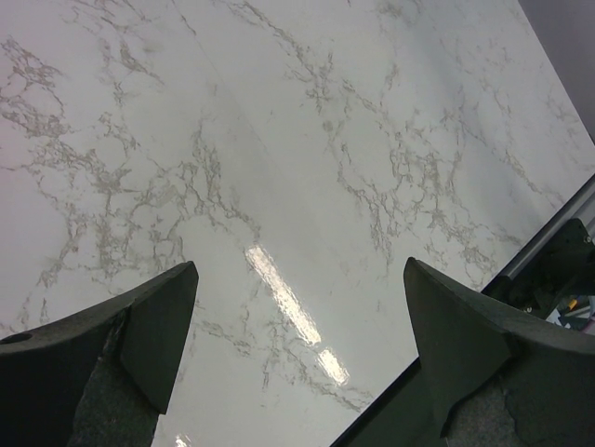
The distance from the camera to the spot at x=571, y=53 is 61 centimeters.
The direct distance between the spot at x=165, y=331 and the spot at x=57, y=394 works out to 5 centimeters.
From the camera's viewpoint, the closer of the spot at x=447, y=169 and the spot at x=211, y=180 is the spot at x=211, y=180.
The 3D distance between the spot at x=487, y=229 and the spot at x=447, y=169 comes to 10 centimeters.
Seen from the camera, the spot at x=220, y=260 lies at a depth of 35 centimeters.
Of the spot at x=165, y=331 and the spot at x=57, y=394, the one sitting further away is the spot at x=165, y=331.
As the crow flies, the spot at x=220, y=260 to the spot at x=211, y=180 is 8 centimeters.
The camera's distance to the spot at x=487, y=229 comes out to 49 centimeters.
